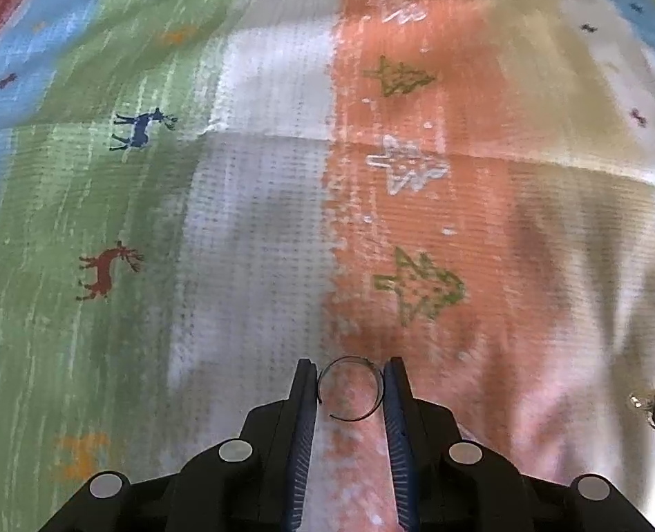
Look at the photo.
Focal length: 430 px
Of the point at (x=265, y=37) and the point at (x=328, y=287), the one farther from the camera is the point at (x=265, y=37).
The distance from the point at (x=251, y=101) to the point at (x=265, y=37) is 6 centimeters.
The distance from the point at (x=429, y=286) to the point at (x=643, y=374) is 13 centimeters.
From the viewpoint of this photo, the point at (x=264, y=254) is 18 centimeters away.
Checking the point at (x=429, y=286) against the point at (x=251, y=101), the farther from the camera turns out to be the point at (x=251, y=101).
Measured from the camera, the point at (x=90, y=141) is 20 centimeters away.
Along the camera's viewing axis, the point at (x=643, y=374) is 18 centimeters out.
